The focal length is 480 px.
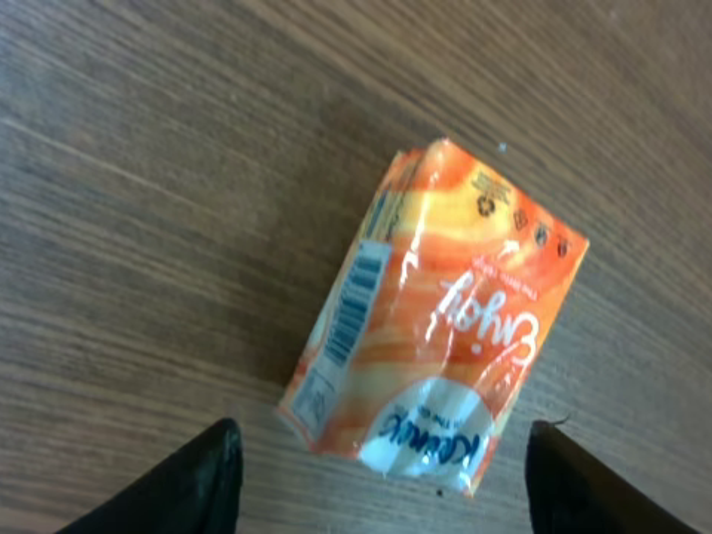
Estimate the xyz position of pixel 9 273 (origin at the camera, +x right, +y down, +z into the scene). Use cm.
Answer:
(-7.0, 0.1, 10.1)

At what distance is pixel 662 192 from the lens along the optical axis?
16.8cm

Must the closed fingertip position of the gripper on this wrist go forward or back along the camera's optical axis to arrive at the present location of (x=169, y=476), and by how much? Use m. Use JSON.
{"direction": "back", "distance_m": 0.025}

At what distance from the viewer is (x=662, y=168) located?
16.7 cm

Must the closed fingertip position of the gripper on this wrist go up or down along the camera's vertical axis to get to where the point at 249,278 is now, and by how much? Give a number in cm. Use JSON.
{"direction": "up", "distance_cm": 3.2}

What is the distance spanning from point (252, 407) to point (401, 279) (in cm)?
5.3

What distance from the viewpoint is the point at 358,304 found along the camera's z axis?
0.359ft

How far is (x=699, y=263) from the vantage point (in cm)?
18.2

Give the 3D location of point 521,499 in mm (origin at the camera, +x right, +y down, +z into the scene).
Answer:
(58, 81, 164)

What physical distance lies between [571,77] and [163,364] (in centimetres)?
14.2

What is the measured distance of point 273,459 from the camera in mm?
128

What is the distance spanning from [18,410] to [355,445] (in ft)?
0.235

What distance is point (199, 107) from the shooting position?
10.9 cm

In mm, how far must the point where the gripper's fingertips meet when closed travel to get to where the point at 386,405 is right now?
10

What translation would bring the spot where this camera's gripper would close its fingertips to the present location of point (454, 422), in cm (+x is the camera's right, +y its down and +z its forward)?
(1.7, 0.1, 1.4)

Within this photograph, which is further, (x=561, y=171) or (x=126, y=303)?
(x=561, y=171)

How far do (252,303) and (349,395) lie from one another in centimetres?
3.4

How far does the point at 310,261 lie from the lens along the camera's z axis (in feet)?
0.406

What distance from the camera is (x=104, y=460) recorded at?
113 mm

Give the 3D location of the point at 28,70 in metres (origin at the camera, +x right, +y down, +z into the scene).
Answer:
(-0.064, -0.039, 0.097)

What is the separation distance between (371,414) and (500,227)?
0.051m

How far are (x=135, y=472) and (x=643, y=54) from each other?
19.5 cm

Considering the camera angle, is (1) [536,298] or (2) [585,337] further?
(2) [585,337]

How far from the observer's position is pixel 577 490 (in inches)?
2.67
